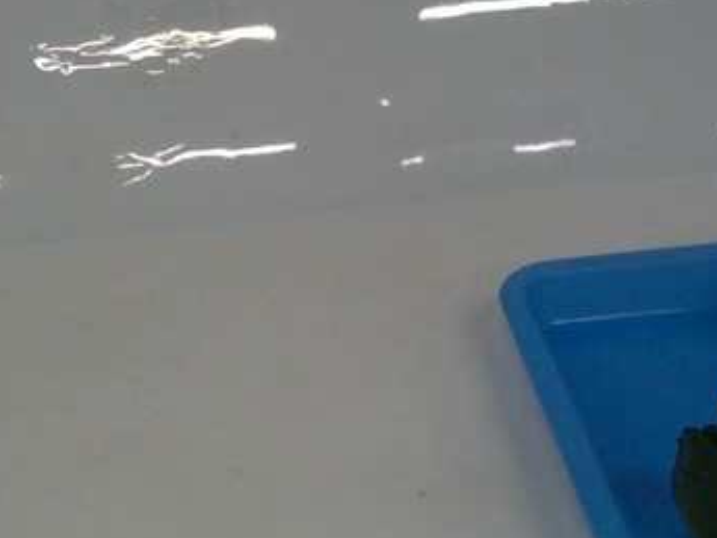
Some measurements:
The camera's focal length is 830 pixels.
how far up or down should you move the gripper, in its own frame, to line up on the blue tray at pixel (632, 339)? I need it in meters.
down by 0.196
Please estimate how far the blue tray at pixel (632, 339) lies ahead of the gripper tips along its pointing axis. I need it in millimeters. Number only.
304
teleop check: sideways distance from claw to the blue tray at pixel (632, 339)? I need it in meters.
right by 0.202
